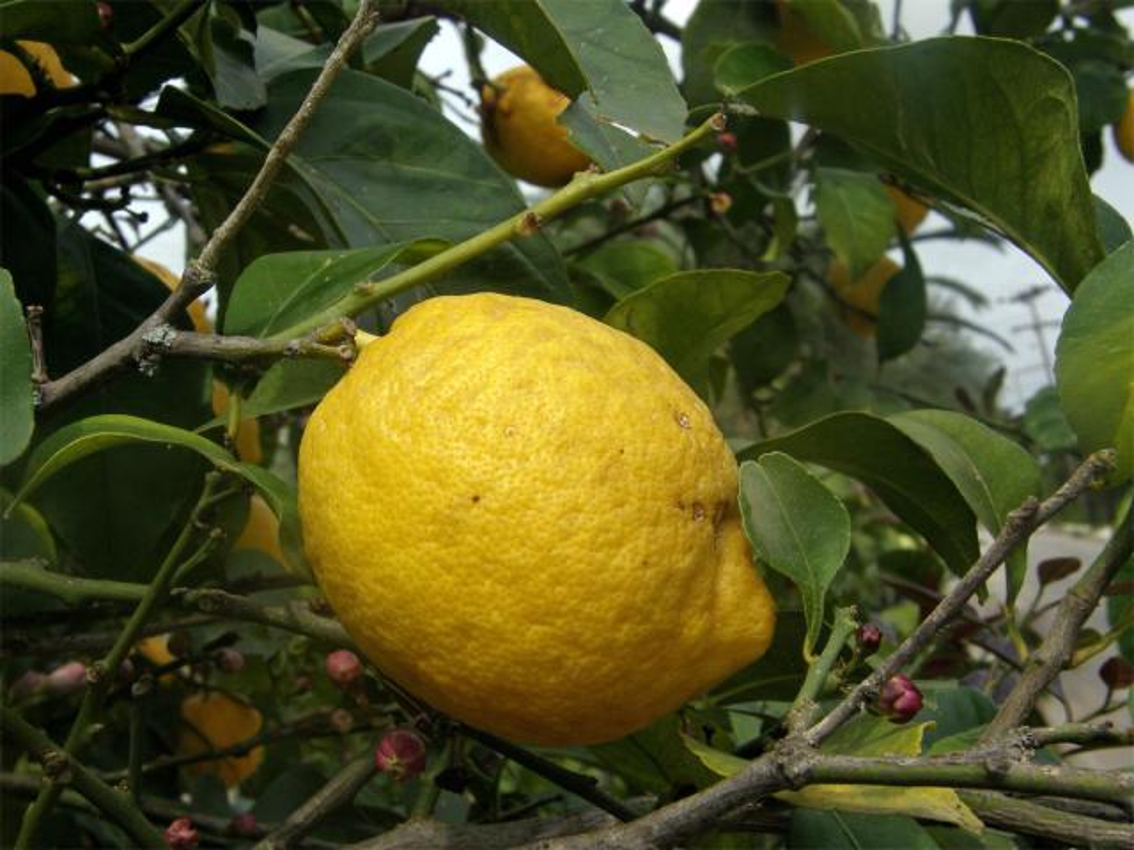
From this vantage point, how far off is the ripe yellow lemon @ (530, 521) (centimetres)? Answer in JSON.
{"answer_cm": 34.8}

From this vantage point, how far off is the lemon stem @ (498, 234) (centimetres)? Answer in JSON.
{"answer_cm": 38.2}

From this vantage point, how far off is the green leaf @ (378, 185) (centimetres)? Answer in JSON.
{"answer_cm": 46.2}

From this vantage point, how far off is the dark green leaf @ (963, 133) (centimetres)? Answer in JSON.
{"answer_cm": 41.4}

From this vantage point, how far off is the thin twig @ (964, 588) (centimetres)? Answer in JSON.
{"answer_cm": 33.6}

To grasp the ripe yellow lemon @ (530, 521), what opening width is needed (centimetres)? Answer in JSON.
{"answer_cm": 7.7}

